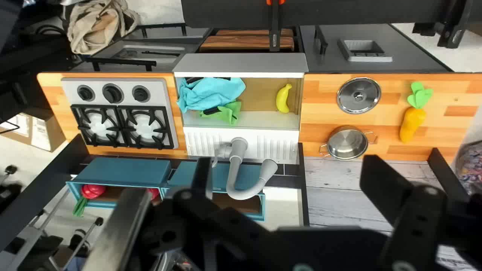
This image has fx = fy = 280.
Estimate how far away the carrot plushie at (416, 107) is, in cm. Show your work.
Real size ≈ 15.2 cm
Endpoints: (406, 142), (423, 85)
Size in the image = √((423 − 406)² + (142 − 85)²) = 59 px
Depth = focal length × real size / size in the image = 280 × 15.2 / 59 = 72.1 cm
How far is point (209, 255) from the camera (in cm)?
9.7
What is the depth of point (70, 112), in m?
0.871
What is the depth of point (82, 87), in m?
0.798
